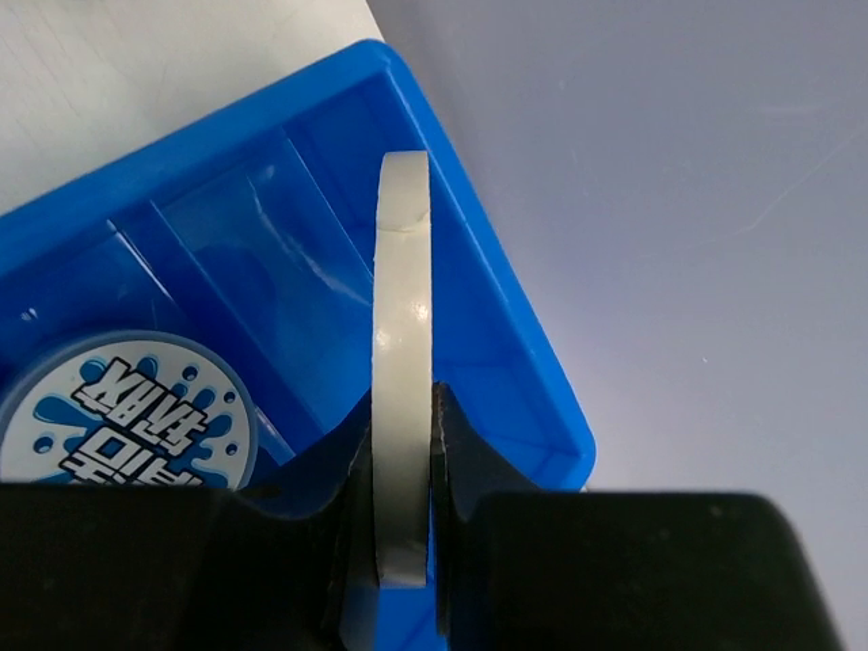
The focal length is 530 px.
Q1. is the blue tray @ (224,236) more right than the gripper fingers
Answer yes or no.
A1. no

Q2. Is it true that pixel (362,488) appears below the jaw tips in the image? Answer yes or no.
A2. Yes.

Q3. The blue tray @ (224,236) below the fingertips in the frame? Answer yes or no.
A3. No.

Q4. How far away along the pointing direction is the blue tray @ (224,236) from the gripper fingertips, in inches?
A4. That'd be 3.4 in.

